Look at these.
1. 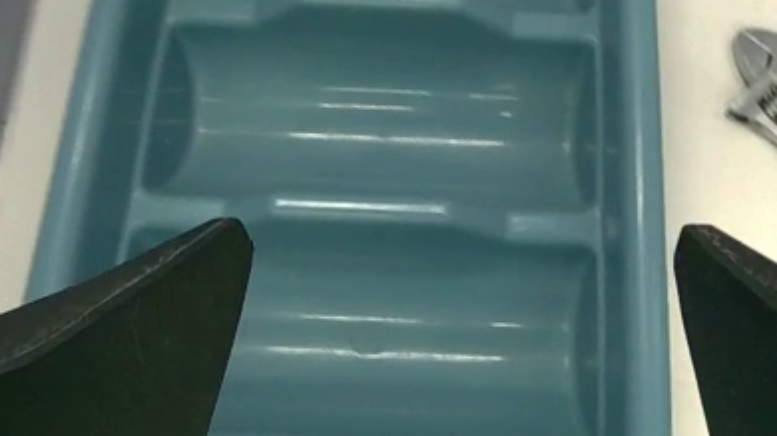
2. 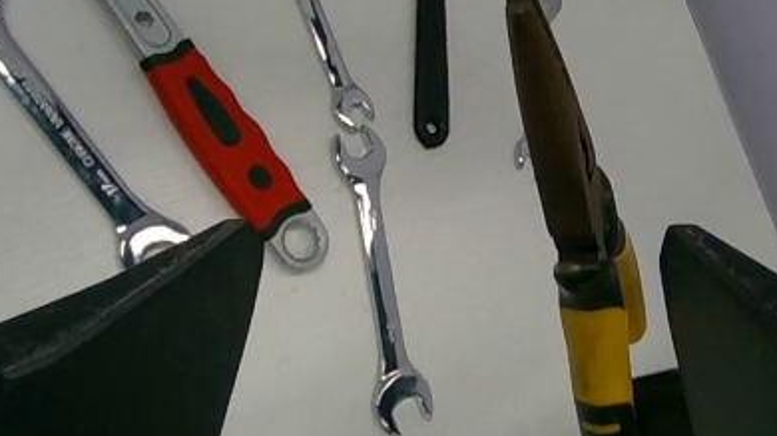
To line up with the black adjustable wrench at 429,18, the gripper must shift left.
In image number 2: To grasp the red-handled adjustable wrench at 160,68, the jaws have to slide left.
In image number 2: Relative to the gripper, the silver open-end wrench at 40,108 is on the left.
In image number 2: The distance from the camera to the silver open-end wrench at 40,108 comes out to 34.7 centimetres.
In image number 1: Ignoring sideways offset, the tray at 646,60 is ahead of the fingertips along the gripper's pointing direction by 20.9 centimetres.
